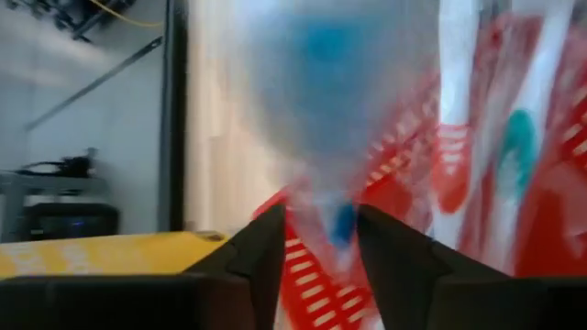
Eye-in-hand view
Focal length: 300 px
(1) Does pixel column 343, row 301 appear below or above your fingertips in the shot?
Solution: In the shot, pixel column 343, row 301 is below the fingertips.
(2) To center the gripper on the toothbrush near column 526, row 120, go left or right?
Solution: The answer is right.
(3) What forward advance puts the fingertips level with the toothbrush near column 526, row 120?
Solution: Something like 4.3 cm.
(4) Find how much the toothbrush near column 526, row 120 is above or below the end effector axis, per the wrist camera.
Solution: The toothbrush near column 526, row 120 is 2.9 cm up.
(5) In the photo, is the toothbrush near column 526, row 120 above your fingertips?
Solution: Yes.
